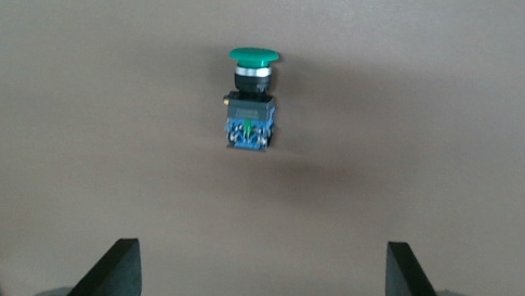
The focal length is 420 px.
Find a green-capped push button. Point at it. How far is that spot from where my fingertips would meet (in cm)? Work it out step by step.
Where the fingertips would meet: pixel (267, 252), depth ≈ 16.4 cm
Green-capped push button: pixel (250, 56), depth ≈ 31.4 cm
Forward = object depth - fingertip depth = 31.4 - 16.4 = 15.0 cm
Right of the fingertips ≈ -2.2 cm
Down from the fingertips ≈ -9.1 cm
Distance = √(forward² + right² + down²) = √(15.0² + (-2.2)² + (-9.1)²) = 17.7 cm
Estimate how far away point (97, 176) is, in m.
0.38
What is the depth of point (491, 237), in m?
0.35
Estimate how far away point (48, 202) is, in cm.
39.3
